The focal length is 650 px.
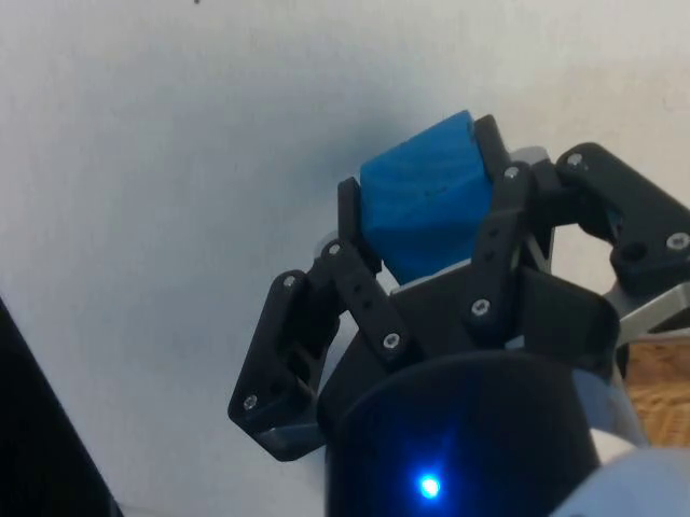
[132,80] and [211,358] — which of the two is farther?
[211,358]

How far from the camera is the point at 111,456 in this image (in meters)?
0.526

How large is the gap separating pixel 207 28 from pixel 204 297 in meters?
0.171

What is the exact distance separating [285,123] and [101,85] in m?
0.093

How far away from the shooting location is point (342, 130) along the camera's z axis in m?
0.341

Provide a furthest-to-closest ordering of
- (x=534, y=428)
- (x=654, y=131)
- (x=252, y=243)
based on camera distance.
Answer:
1. (x=252, y=243)
2. (x=654, y=131)
3. (x=534, y=428)

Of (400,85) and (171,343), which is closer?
(400,85)

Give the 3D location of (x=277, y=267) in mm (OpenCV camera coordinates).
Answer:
(-43, -1, 400)

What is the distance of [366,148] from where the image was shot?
346mm

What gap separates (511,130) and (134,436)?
0.363 metres

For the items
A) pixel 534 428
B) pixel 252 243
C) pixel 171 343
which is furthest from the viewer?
pixel 171 343

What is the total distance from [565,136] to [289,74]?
0.471 feet

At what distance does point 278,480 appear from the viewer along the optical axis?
0.540m

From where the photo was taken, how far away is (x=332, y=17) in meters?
0.305

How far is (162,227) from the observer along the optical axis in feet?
1.260

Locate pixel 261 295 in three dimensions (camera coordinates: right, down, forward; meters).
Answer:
(-0.055, 0.017, 0.415)

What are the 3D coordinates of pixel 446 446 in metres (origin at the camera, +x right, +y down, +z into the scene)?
(0.016, 0.029, 0.109)

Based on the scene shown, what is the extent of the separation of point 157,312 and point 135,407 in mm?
102

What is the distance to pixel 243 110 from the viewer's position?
33.6 cm

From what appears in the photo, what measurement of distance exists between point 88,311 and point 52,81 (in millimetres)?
157

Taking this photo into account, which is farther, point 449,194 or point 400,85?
point 400,85

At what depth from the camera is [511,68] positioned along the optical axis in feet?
1.039

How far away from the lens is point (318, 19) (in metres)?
0.306
